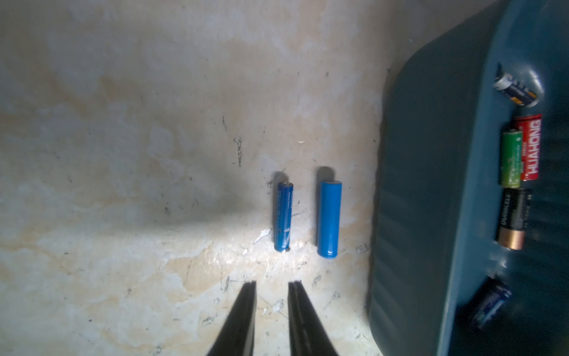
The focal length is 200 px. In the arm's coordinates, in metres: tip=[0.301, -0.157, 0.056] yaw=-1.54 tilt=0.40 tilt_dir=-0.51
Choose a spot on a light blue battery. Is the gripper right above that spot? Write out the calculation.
Light blue battery: pixel (329, 218)
Where the gripper would land: (265, 248)
Error right in the image ≈ 0.041 m
Error up in the image ≈ 0.021 m
Image right, in the arm's axes = (cos(yaw), sin(yaw)) = (cos(-1.54), sin(-1.54)) = (0.031, -1.000)
Image up, in the arm's axes = (-sin(yaw), cos(yaw)) = (1.000, 0.031)
Move = error right × image right + error up × image up = 0.041 × (0.031, -1.000) + 0.021 × (1.000, 0.031) = (0.022, -0.040) m
Target = tip + move = (0.301, -0.157) + (0.022, -0.040) = (0.323, -0.197) m
Length of the move = √(0.022² + (-0.040)²) = 0.046 m
Lined up (within 0.02 m)? 0.046 ≥ 0.02, so no
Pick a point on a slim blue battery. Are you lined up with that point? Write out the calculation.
Slim blue battery: pixel (283, 215)
Where the gripper would land: (265, 248)
Error right in the image ≈ 0.011 m
Error up in the image ≈ 0.024 m
Image right, in the arm's axes = (cos(yaw), sin(yaw)) = (cos(-1.54), sin(-1.54)) = (0.031, -1.000)
Image up, in the arm's axes = (-sin(yaw), cos(yaw)) = (1.000, 0.031)
Move = error right × image right + error up × image up = 0.011 × (0.031, -1.000) + 0.024 × (1.000, 0.031) = (0.024, -0.010) m
Target = tip + move = (0.301, -0.157) + (0.024, -0.010) = (0.325, -0.167) m
Length of the move = √(0.024² + (-0.010)²) = 0.026 m
Lined up (within 0.02 m)? 0.026 ≥ 0.02, so no
